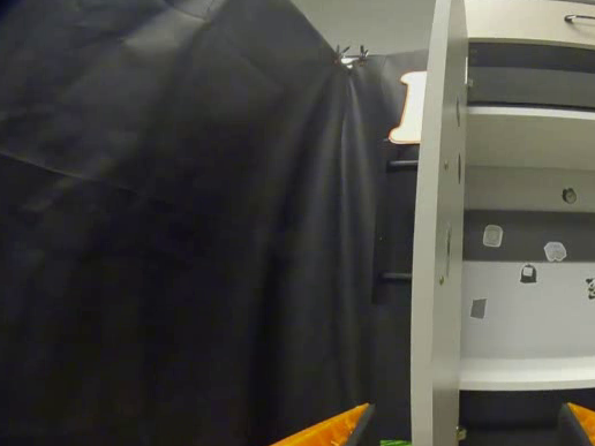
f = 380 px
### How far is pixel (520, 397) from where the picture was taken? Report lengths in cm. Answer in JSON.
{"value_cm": 55.1}

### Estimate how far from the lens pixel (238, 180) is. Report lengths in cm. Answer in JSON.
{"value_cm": 76.9}

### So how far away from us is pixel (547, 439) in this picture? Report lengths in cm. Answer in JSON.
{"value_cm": 46.0}

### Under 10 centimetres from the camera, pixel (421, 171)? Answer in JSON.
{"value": false}

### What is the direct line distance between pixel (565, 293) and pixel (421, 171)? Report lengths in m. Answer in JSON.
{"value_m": 0.568}

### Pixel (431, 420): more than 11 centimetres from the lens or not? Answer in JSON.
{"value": true}

